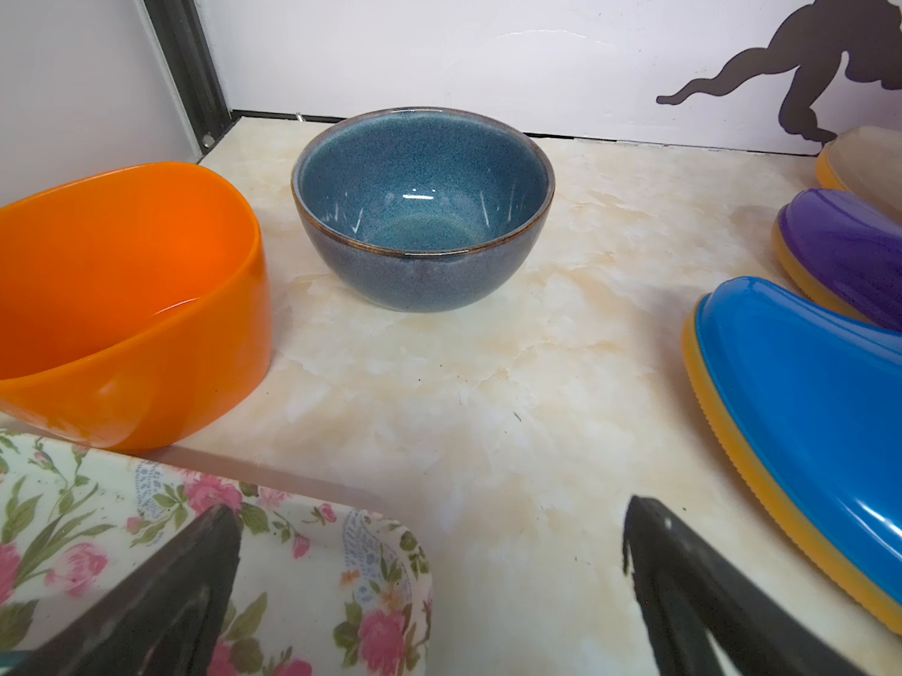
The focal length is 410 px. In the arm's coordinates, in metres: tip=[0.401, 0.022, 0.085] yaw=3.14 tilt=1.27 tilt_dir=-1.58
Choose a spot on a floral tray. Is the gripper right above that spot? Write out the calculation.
Floral tray: pixel (1, 533)
Going straight down, the gripper lands at: (423, 591)
Offset right in the image ≈ -0.162 m
Offset up in the image ≈ 0.021 m
Image right, in the arm's axes = (cos(yaw), sin(yaw)) = (cos(3.14), sin(3.14)) = (-1.000, 0.002)
Image up, in the arm's axes = (-sin(yaw), cos(yaw)) = (-0.002, -1.000)
Move = offset right · image right + offset up · image up = -0.162 · (-1.000, 0.002) + 0.021 · (-0.002, -1.000) = (0.162, -0.021) m
New position = tip + move = (0.401, 0.022) + (0.162, -0.021) = (0.563, 0.001) m
Length of the move = √(0.162² + (-0.021)²) = 0.163 m
Lined up (within 0.02 m)? 0.163 ≥ 0.02, so no
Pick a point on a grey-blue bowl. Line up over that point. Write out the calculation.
Grey-blue bowl: pixel (424, 188)
Going straight down, the gripper lands at: (423, 591)
Offset right in the image ≈ 0.001 m
Offset up in the image ≈ 0.215 m
Image right, in the arm's axes = (cos(yaw), sin(yaw)) = (cos(3.14), sin(3.14)) = (-1.000, 0.002)
Image up, in the arm's axes = (-sin(yaw), cos(yaw)) = (-0.002, -1.000)
Move = offset right · image right + offset up · image up = 0.001 · (-1.000, 0.002) + 0.215 · (-0.002, -1.000) = (-0.001, -0.215) m
New position = tip + move = (0.401, 0.022) + (-0.001, -0.215) = (0.400, -0.193) m
Length of the move = √((-0.001)² + (-0.215)²) = 0.215 m
Lined up to begin with (within 0.02 m)? 0.215 ≥ 0.02, so no
